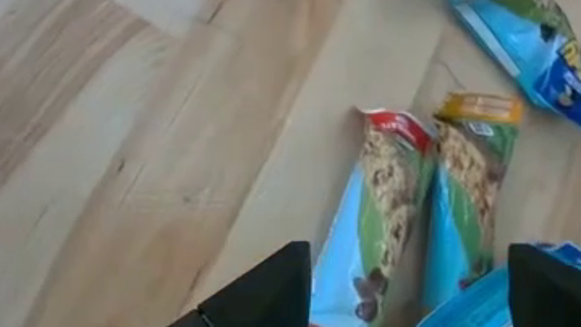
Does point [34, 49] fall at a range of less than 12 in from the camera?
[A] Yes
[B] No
[A]

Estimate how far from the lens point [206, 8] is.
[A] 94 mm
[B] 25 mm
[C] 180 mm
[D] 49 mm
[C]

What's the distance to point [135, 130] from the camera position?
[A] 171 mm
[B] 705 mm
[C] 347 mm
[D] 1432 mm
[A]

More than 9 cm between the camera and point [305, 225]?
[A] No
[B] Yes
[B]

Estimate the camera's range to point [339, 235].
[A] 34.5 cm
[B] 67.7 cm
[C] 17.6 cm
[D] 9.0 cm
[C]

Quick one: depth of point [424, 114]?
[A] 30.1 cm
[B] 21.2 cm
[B]

